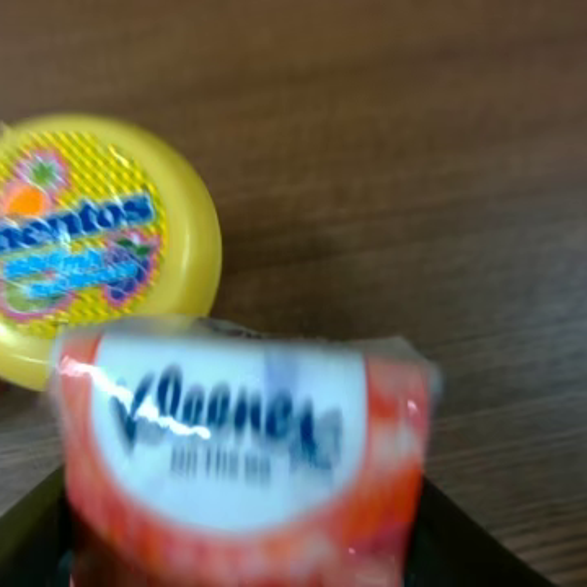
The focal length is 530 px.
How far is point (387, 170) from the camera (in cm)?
19.8
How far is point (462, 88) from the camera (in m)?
0.203
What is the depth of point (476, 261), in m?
0.197
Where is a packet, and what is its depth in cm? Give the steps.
Location: (243, 439)
Opposite edges: (64, 454), (423, 454)
Size in the image = 423 - 64 = 359 px
Physical size ≈ 4.9 cm
Distance from the camera = focal length * physical size / size in the image = 530 * 4.9 / 359 = 7.2 cm
